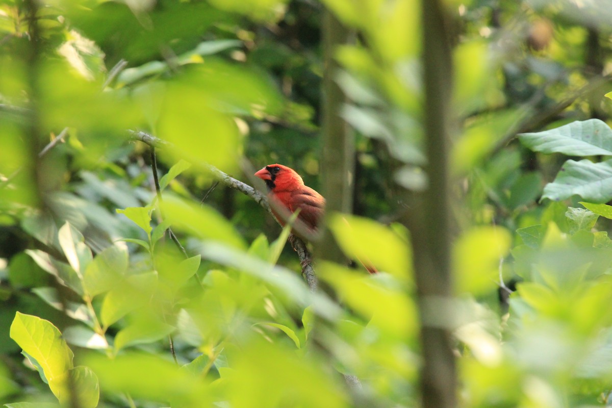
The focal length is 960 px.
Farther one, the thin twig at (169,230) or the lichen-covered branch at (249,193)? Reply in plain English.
That's the lichen-covered branch.
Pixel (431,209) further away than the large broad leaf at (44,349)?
No
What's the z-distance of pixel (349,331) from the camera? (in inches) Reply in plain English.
About 28.0 in.
